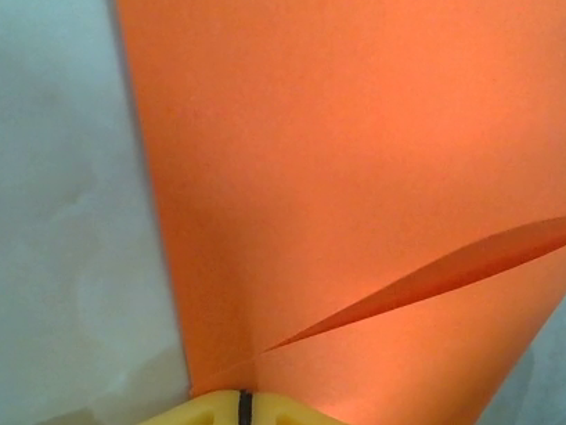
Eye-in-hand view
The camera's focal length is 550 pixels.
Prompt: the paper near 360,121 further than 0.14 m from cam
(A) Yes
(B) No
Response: B

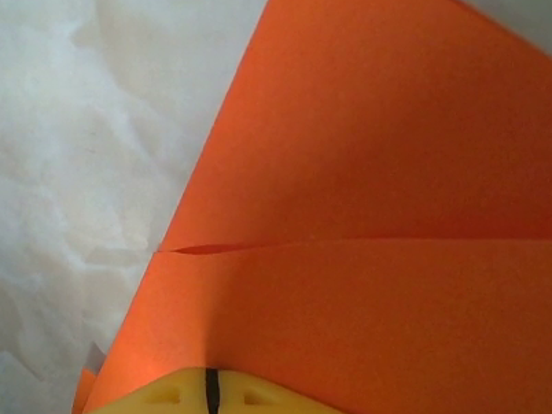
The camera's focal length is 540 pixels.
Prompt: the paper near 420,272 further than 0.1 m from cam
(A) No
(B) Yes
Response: A

